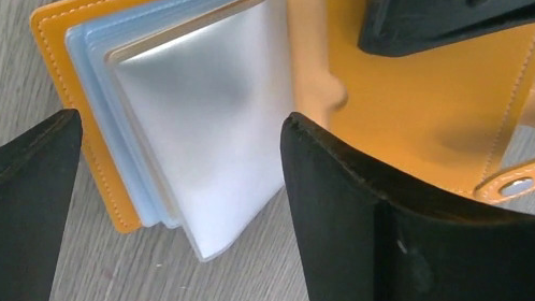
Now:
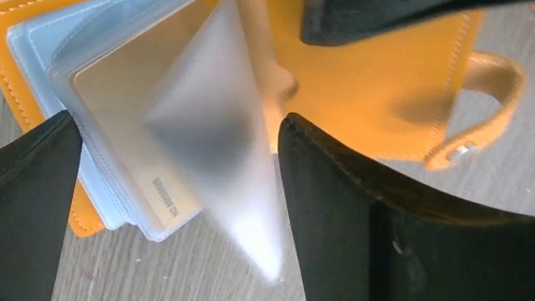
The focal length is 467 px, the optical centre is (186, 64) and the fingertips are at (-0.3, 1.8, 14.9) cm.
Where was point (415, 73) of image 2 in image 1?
[472, 97]
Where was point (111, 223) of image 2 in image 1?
[148, 221]
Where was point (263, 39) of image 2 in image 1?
[317, 46]
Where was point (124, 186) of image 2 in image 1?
[153, 184]
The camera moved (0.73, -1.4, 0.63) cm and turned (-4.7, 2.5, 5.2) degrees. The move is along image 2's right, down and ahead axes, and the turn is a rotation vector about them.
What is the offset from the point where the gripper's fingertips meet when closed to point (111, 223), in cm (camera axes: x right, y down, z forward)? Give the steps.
In image 1: (148, 221)
Lens distortion: small
Corrected for the turn = (148, 221) rotated by (4.7, -2.5, -5.2) degrees = (141, 184)
Shift in y = 184 - 223 = -39 px
Pixels from centre = 184 - 64 = 120 px
Depth = (focal length * move down - pixels from centre * move ahead) / shift = (467 * (-1.4) - 120 * 0.63) / (-39) = (-653.8 - 75.6) / (-39) = -729.4 / (-39) = 18.7 cm
Right of the camera = (x - centre x) * depth / focal length = (111 - 186) * 18.7 / 467 = -3.0 cm
Down from the camera = (y - centre y) * depth / focal length = (223 - 64) * 18.7 / 467 = 6.4 cm
From the fingertips = (right, down, depth) - fingertips = (-3.0, 6.4, 18.7) - (-0.3, 1.8, 14.9) = (-2.7, 4.6, 3.8) cm
Between the fingers? no
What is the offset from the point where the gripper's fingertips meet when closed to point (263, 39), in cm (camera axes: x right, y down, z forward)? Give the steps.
In image 1: (317, 46)
Lens distortion: small
Corrected for the turn = (317, 46) rotated by (4.7, -2.5, -5.2) degrees = (292, -3)
Shift in y = -3 - 39 = -42 px
Pixels from centre = -3 - 64 = -67 px
Depth = (focal length * move down - pixels from centre * move ahead) / shift = (467 * (-1.4) - (-67) * 0.63) / (-42) = (-653.8 - (-42.21)) / (-42) = -611.59 / (-42) = 14.6 cm
Right of the camera = (x - centre x) * depth / focal length = (263 - 186) * 14.6 / 467 = 2.4 cm
Down from the camera = (y - centre y) * depth / focal length = (39 - 64) * 14.6 / 467 = -0.8 cm
From the fingertips = (right, down, depth) - fingertips = (2.4, -0.8, 14.6) - (-0.3, 1.8, 14.9) = (2.7, -2.6, -0.3) cm
Between the fingers? no
